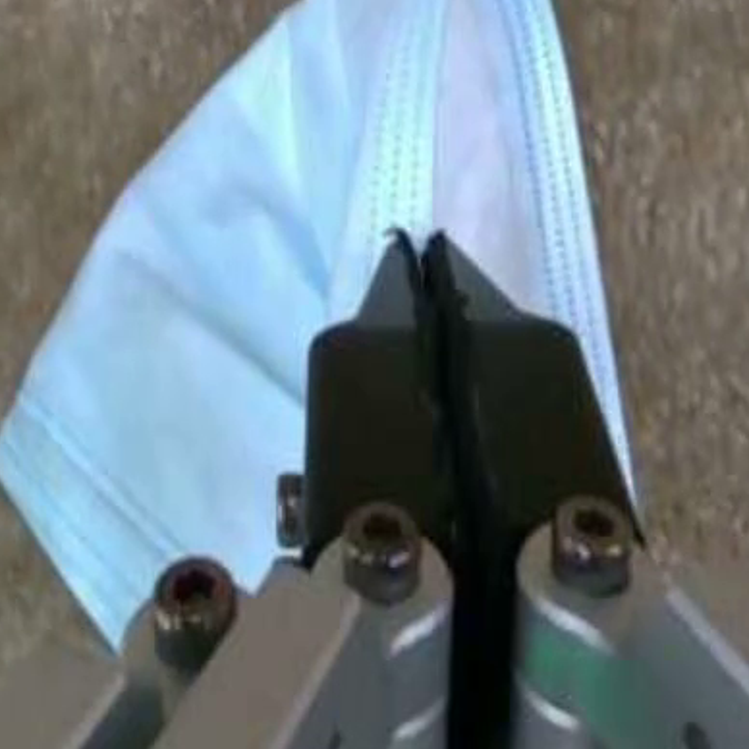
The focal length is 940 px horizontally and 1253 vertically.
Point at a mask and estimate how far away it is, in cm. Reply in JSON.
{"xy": [408, 95], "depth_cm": 16.0}
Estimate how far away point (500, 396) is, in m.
0.11
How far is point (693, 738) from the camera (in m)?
0.08
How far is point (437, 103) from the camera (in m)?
0.16
